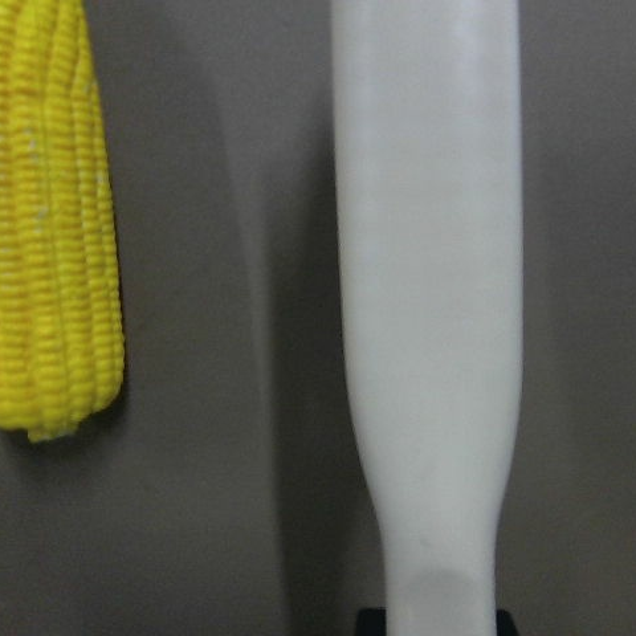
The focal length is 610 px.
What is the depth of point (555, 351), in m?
0.267
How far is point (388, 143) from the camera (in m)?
0.109
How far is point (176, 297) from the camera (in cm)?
24.8
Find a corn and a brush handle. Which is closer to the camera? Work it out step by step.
Corn: pixel (40, 224), depth ≈ 19.5 cm
Brush handle: pixel (431, 292), depth ≈ 11.1 cm
Compare the depths: 11.1 < 19.5
Closer to the camera: brush handle
